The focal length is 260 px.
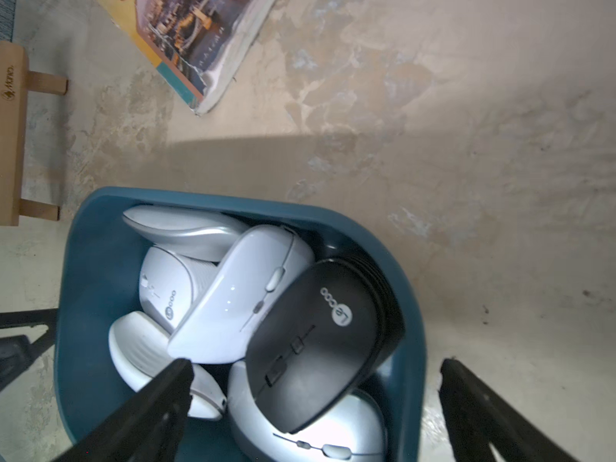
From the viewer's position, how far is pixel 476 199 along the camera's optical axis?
0.446 ft

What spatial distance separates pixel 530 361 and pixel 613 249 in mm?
60

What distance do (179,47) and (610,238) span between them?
0.314 metres

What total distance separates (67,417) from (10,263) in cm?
37.9

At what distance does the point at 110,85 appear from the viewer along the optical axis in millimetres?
308

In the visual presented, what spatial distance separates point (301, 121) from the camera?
186 millimetres

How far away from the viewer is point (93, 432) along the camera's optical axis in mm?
65

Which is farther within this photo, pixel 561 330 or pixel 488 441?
pixel 561 330

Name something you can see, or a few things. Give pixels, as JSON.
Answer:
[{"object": "black mouse", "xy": [318, 339]}]

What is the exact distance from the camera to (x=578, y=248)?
117 mm

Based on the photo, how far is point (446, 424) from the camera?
9.1 cm

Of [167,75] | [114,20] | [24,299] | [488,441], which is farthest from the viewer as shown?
[24,299]

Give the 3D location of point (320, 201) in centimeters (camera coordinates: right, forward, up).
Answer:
(0.8, 17.7, 1.9)

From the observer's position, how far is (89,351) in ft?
0.641

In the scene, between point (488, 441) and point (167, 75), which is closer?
point (488, 441)

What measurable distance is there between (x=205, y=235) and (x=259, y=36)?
6.25 inches

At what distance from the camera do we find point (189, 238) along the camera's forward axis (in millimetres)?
156

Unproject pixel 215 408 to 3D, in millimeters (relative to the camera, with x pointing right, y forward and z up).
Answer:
(-55, 156, -98)
